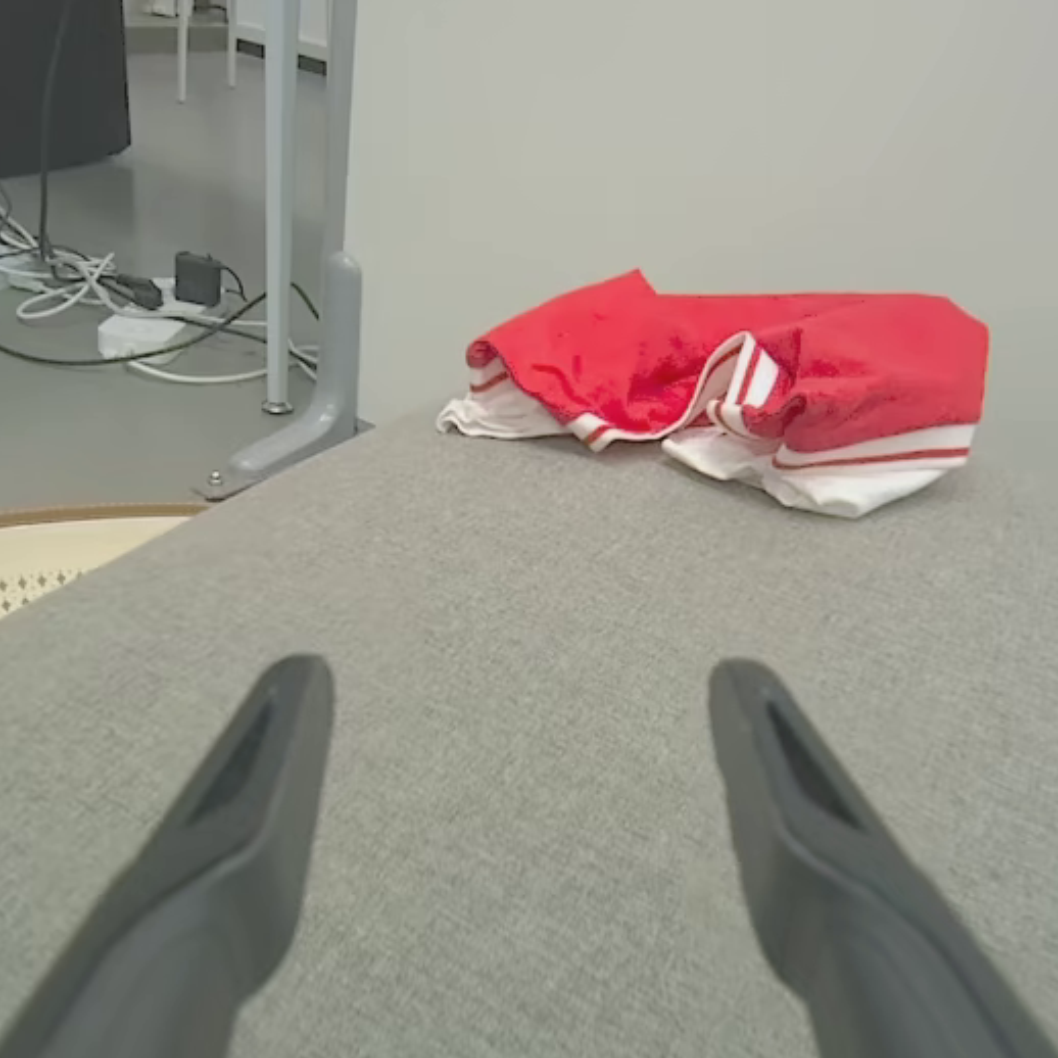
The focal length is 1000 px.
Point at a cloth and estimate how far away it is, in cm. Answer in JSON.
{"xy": [805, 391], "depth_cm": 35.4}
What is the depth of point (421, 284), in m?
0.957
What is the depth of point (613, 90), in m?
0.784
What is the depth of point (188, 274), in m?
1.535
